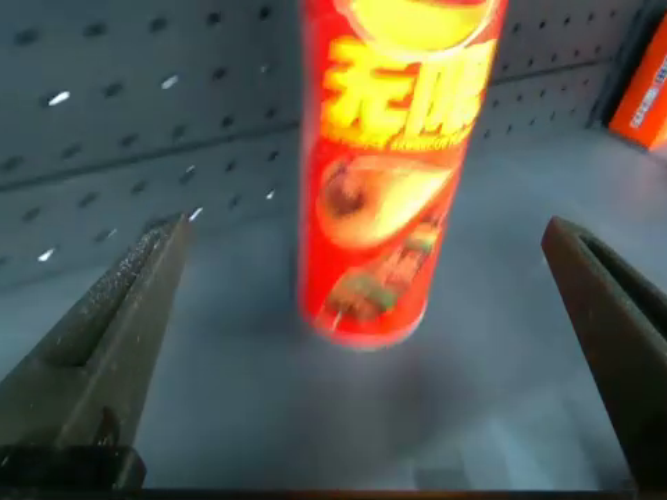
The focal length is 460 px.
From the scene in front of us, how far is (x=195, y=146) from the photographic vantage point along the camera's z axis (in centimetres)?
23.4

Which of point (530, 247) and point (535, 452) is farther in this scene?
point (530, 247)

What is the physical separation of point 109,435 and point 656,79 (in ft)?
1.396

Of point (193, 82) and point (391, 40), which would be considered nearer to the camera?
point (391, 40)

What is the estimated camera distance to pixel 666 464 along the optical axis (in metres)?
0.079

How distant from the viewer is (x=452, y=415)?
18.7 centimetres

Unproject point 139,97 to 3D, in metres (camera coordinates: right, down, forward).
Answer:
(-0.089, -0.070, 0.207)

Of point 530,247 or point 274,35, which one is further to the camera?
point 530,247

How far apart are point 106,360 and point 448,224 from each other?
23.1cm

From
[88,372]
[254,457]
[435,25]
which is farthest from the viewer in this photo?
[254,457]

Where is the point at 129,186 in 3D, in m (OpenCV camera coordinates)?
(-0.103, -0.032, 0.228)

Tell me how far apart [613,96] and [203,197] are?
0.346 meters

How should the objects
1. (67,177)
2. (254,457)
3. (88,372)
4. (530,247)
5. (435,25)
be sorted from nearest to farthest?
(88,372), (435,25), (254,457), (67,177), (530,247)

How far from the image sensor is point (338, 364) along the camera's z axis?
0.203 meters

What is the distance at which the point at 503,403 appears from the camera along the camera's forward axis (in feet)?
0.629

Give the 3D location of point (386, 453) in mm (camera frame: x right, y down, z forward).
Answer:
(21, 79, 175)

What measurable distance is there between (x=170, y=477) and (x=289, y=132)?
0.587 ft

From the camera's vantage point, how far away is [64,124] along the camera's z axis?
19.8 centimetres

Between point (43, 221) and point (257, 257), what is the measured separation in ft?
0.347

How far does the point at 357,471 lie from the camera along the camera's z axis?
16.9 cm

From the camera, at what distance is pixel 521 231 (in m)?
0.279

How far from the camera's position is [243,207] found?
10.62 inches

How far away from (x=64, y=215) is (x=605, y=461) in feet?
0.862
